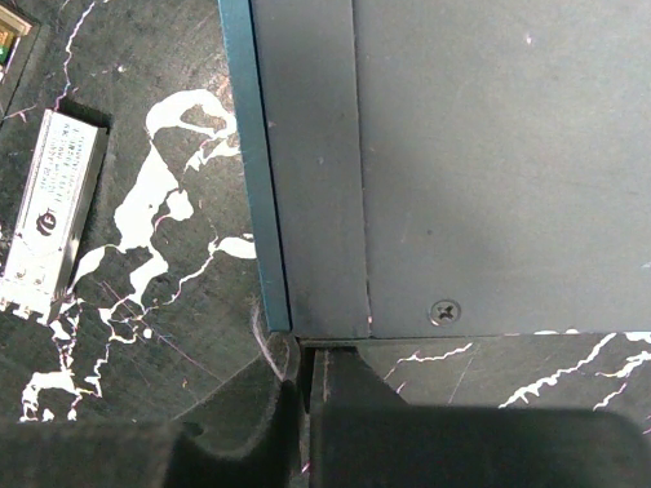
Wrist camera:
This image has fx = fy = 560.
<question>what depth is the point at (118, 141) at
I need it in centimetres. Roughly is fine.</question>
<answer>Depth: 14 centimetres.</answer>
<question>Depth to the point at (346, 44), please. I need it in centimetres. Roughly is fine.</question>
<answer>Depth: 9 centimetres.</answer>
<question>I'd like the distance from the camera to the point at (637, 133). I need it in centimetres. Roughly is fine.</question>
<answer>9 centimetres, roughly.</answer>
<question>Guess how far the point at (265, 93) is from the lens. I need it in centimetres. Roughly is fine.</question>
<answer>9 centimetres or so.</answer>
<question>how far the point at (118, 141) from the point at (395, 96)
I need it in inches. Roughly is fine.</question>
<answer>It comes to 3 inches.</answer>
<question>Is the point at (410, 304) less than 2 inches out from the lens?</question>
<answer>no</answer>
